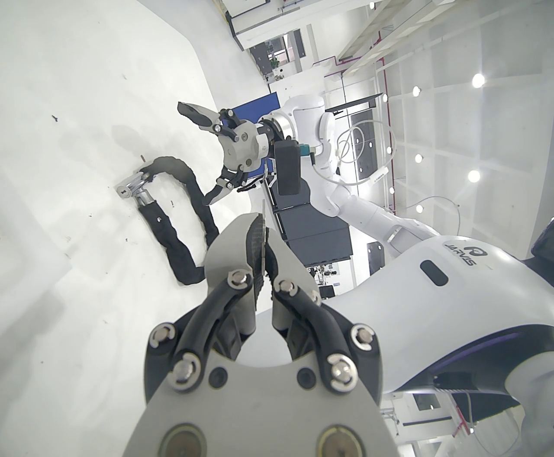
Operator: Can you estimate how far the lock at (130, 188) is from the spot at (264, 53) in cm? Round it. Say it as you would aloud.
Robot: seven hundred thirty-eight centimetres
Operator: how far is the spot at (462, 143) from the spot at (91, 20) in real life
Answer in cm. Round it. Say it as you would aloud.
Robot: five hundred fourteen centimetres
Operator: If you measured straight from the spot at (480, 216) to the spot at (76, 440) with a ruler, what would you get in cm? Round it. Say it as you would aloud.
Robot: five hundred thirty-two centimetres
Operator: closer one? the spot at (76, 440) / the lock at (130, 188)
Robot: the spot at (76, 440)
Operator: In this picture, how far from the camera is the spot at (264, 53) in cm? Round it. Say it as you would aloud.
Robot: five hundred sixty-six centimetres
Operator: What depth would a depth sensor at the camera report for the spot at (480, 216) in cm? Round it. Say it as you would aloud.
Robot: three hundred fifty-three centimetres
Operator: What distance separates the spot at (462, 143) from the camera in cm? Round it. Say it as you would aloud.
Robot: three hundred forty-seven centimetres
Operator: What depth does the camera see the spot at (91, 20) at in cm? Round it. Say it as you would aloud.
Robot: twenty-five centimetres
